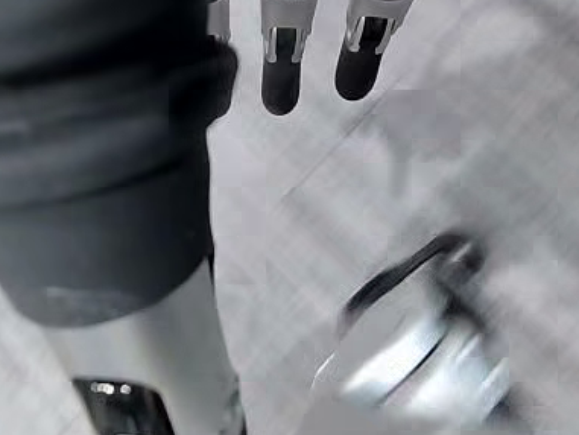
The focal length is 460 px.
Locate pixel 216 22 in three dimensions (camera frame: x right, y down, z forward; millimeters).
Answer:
(-13, -35, 80)

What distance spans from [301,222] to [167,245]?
0.484m

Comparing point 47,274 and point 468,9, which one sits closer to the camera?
point 47,274

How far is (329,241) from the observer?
549 millimetres

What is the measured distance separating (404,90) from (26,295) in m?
0.514

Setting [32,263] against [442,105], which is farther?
[442,105]

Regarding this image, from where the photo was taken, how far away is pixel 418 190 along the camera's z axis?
1.727 ft

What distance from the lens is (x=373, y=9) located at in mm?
115

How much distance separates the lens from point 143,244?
0.069 metres

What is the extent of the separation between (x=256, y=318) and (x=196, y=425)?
0.490 meters

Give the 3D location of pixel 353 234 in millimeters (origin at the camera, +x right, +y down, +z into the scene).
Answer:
(73, 19, 543)

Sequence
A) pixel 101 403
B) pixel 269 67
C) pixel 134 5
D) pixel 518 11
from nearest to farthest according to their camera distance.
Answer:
pixel 134 5
pixel 101 403
pixel 269 67
pixel 518 11

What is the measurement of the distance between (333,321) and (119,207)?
503 millimetres

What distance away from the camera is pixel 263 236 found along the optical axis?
56.7 cm

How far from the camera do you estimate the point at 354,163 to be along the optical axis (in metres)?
0.541

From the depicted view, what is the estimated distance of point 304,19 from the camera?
0.118 meters

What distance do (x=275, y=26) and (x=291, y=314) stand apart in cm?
47.0

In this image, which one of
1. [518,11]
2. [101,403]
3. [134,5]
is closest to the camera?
[134,5]

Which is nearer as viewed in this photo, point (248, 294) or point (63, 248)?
point (63, 248)

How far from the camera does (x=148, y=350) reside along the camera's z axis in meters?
0.080

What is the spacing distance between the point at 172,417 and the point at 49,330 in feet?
0.092

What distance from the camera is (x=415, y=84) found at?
0.523 metres

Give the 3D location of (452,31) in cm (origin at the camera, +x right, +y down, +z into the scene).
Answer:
(18.0, -20.8, 51.1)
